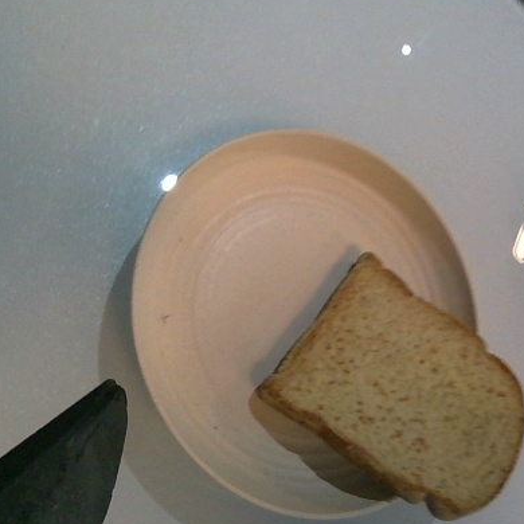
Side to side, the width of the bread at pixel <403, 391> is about 13.7 cm.
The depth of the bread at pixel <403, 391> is 30.4 cm.
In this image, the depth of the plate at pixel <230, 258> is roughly 31.9 cm.
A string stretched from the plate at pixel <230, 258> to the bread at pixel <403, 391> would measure 12.7 cm.
